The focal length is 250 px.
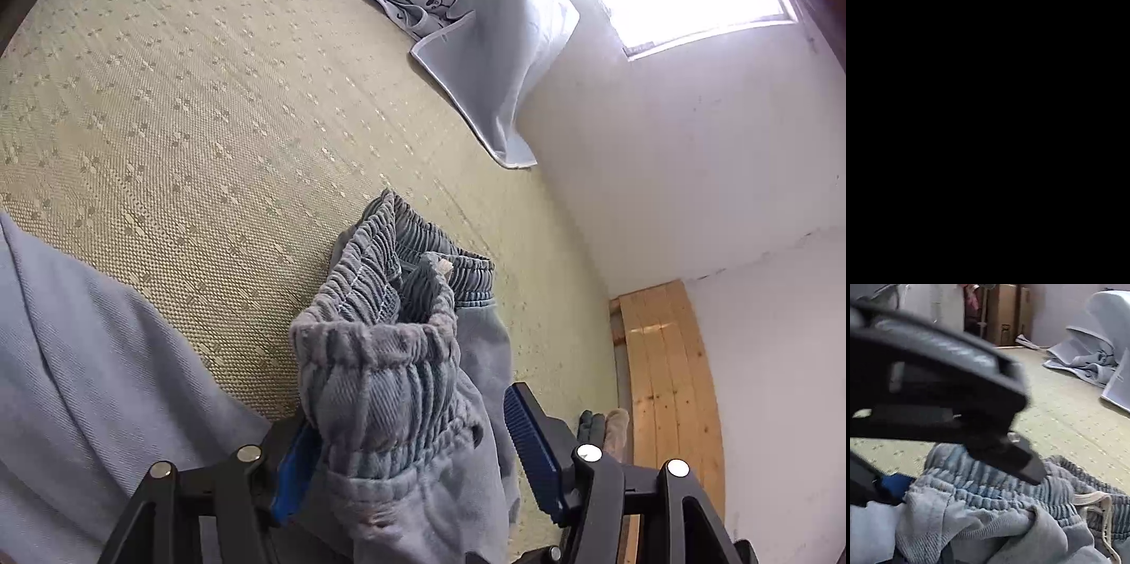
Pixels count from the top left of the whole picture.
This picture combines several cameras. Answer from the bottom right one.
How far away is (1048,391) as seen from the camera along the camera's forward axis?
72.1 cm

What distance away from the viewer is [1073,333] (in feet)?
3.50

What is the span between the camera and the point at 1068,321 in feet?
4.49

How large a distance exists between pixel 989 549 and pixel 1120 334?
41.31 inches

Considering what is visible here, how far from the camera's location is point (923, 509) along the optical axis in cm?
10.9

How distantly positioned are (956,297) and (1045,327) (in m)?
0.62

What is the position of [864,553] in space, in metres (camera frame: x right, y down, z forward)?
(-0.102, 0.108, 0.172)

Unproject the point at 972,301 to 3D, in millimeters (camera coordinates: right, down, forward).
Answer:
(-52, -656, 1243)

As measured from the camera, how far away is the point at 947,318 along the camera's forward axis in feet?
3.78

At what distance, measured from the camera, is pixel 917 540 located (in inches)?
3.92

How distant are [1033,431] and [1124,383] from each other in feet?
1.74

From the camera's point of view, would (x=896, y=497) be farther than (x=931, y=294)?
No

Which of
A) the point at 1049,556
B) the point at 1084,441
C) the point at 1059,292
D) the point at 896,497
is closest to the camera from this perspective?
the point at 896,497

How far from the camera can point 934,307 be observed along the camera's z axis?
1.08 meters

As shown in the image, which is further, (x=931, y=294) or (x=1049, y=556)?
(x=931, y=294)

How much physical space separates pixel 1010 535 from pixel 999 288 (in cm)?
145.3

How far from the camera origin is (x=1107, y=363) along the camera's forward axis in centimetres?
94.5

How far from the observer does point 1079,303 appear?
1.28 m

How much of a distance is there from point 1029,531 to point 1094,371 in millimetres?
919

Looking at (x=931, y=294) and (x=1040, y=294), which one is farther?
(x=1040, y=294)

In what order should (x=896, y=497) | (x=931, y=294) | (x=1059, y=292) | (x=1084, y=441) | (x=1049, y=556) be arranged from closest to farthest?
(x=896, y=497) → (x=1049, y=556) → (x=1084, y=441) → (x=931, y=294) → (x=1059, y=292)

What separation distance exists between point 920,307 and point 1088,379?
30.38 inches

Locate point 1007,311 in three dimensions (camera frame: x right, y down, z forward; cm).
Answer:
(14.1, -67.5, 141.5)
